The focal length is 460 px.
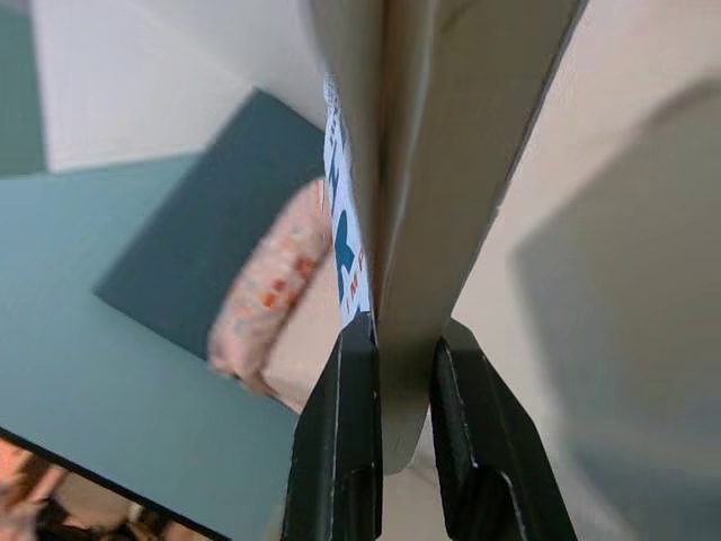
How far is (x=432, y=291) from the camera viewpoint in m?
0.07

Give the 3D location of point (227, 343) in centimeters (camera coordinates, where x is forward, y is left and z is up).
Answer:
(104.3, 31.1, -18.2)

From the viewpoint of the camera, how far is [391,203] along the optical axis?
2.59 inches

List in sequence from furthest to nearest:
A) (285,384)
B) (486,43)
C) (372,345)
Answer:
1. (285,384)
2. (372,345)
3. (486,43)

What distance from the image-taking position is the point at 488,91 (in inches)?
2.43

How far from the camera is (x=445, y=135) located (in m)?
0.06

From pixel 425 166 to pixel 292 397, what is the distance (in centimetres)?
98.1

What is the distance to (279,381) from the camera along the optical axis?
0.97m

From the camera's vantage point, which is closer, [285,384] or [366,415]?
[366,415]

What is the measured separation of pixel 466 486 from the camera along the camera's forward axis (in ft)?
0.22

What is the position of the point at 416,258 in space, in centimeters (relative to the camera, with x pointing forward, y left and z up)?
(6.8, -0.8, 0.1)

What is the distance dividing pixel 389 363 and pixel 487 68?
0.173ft

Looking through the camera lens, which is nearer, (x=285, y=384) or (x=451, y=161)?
(x=451, y=161)

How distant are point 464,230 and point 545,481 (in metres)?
0.04

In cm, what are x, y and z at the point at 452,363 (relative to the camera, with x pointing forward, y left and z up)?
(7.8, -1.5, -1.7)

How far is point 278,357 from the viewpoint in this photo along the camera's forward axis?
39.18 inches

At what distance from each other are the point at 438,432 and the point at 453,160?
0.04m

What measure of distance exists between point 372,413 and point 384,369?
18 millimetres

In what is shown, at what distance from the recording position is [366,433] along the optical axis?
66 millimetres

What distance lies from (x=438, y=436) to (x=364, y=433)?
15mm

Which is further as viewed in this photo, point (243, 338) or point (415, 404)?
point (243, 338)

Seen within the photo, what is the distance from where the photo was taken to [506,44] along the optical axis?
60 millimetres

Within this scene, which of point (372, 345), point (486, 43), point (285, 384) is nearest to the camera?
point (486, 43)
